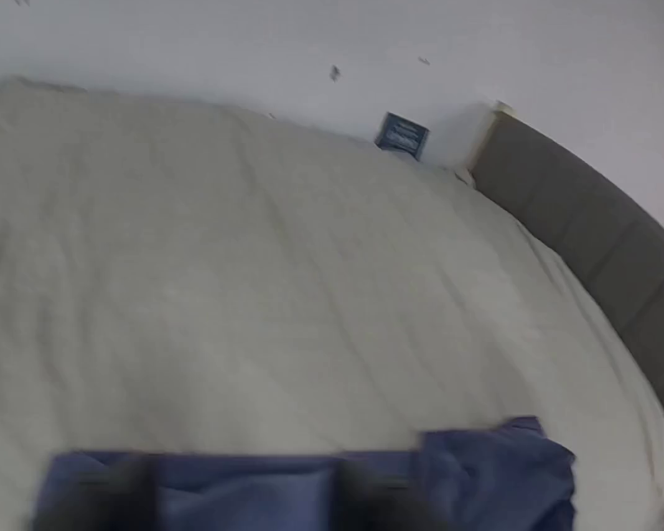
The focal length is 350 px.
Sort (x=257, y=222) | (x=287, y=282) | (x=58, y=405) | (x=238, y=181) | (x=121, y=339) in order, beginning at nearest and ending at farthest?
(x=58, y=405) < (x=121, y=339) < (x=287, y=282) < (x=257, y=222) < (x=238, y=181)

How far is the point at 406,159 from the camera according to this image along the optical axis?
114.6cm

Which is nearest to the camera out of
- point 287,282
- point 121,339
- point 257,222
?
point 121,339

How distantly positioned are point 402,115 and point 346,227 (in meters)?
0.83

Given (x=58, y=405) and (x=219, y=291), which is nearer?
(x=58, y=405)

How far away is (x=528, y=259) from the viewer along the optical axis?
0.80 metres

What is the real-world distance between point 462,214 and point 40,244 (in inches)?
33.27

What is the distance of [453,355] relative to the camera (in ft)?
1.33

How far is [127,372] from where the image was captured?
0.719 ft

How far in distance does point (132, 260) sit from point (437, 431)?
13.19 inches

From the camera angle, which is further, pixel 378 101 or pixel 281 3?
pixel 378 101

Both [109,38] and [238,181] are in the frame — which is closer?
[238,181]

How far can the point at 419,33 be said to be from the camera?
100.1cm

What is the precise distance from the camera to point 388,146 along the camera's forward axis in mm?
1229

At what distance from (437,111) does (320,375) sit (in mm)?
1175

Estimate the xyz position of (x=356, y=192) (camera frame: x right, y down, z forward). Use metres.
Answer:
(0.049, -0.137, 0.666)

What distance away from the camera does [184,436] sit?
20.5 centimetres

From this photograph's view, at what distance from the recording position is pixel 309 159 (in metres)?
0.73

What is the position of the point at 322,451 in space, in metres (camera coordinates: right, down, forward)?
(-0.002, 0.139, 0.244)

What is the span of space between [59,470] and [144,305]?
15.6cm

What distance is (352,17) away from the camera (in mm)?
927

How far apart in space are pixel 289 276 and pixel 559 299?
25.27 inches

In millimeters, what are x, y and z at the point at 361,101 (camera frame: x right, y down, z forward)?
(115, -537, 1106)
